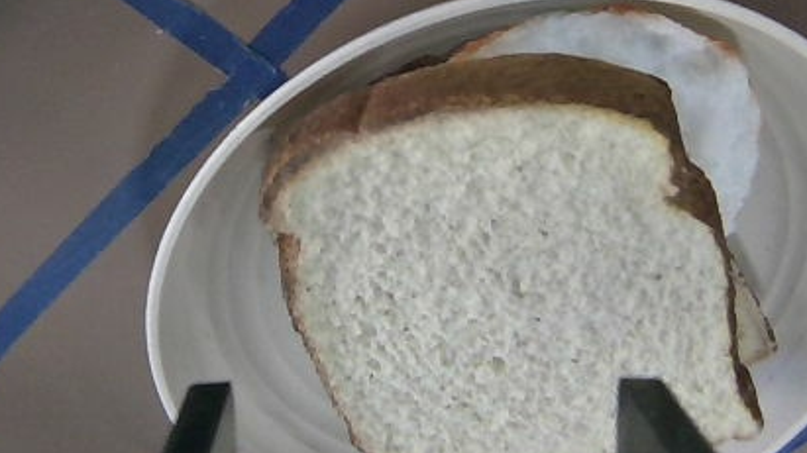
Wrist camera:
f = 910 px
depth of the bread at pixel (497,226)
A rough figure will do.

20 centimeters

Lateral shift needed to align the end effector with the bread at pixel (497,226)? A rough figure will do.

right 2 centimeters

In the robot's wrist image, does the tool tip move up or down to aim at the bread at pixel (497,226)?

up

